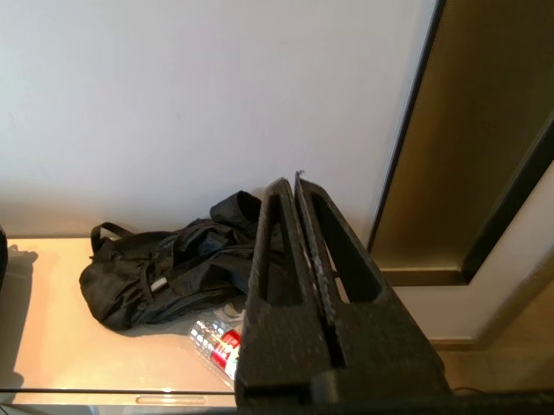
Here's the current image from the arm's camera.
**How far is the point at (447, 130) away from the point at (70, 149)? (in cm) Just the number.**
67.5

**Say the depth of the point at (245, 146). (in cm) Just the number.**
66.7

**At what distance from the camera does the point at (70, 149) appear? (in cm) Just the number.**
66.0

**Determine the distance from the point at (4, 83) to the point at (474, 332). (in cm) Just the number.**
145.9

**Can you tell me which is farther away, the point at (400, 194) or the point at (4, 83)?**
point at (400, 194)

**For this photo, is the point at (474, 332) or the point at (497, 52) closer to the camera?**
point at (497, 52)

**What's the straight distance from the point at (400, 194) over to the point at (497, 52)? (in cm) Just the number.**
30.1

